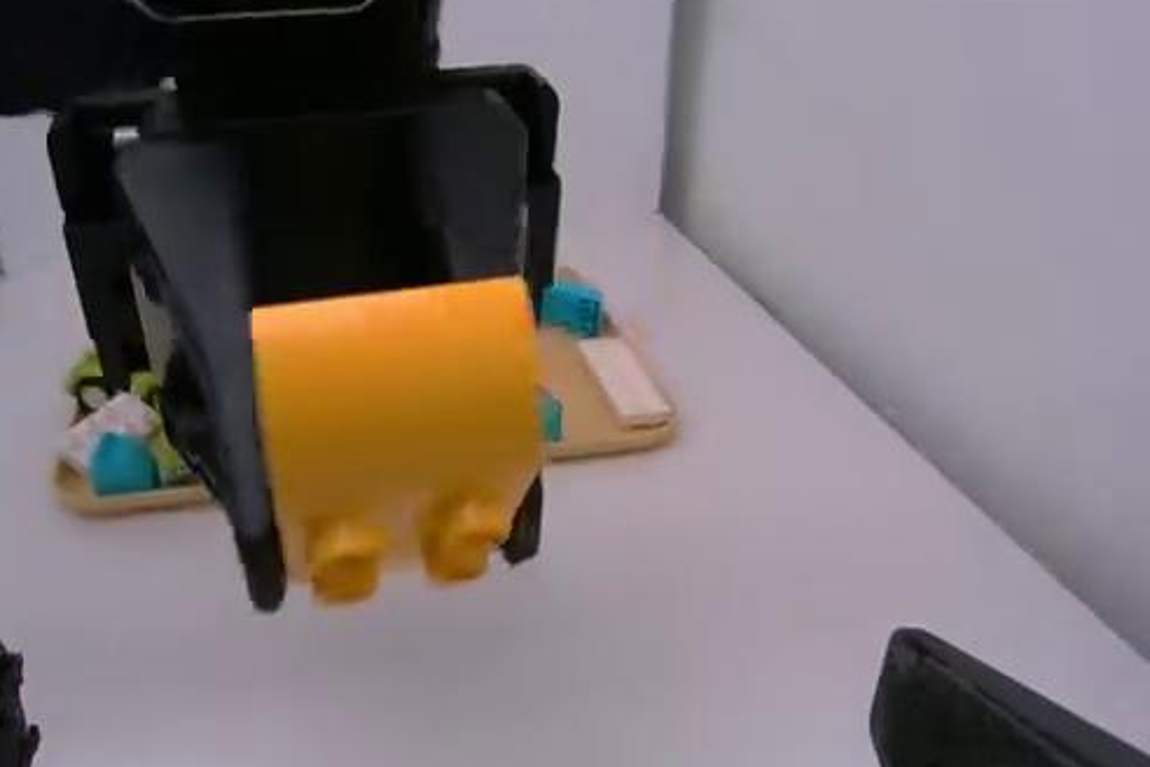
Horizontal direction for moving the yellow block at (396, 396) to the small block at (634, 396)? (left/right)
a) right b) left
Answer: a
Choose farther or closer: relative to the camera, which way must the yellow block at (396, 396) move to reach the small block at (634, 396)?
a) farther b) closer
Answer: a
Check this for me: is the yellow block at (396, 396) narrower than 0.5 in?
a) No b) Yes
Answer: a
